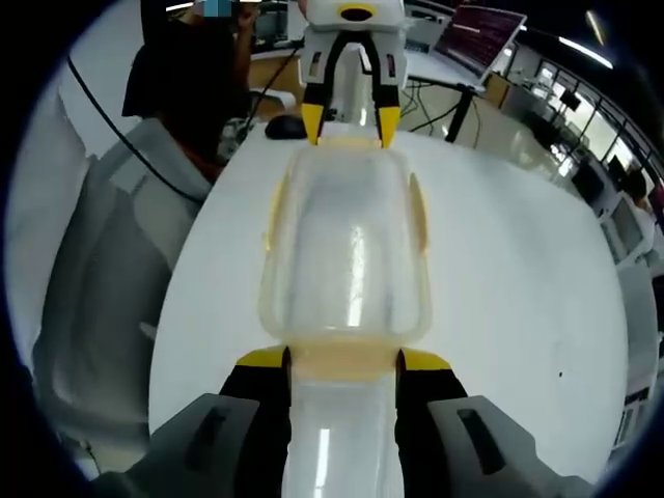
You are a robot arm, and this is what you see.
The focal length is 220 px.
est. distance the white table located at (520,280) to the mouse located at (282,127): 493 millimetres
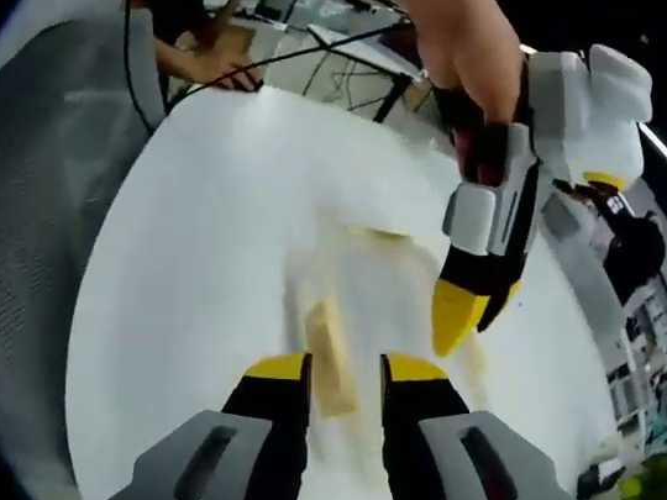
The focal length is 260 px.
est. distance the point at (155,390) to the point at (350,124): 552 millimetres
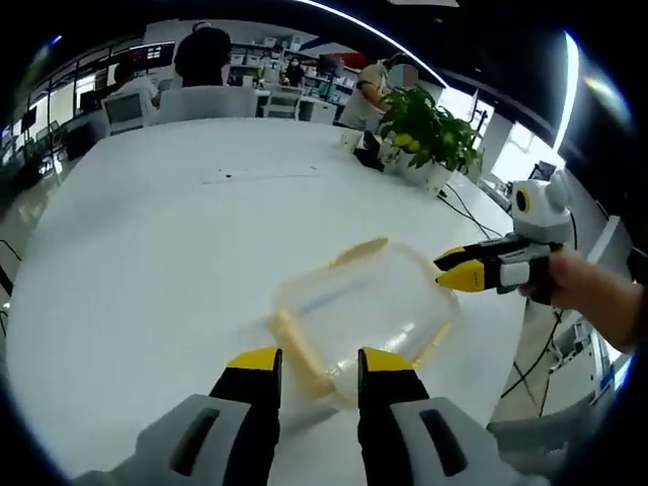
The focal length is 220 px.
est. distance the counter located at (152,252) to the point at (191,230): 65 millimetres
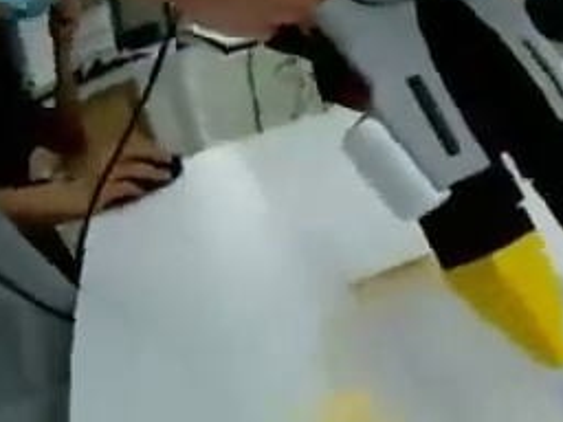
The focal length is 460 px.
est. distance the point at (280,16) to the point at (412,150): 68 millimetres
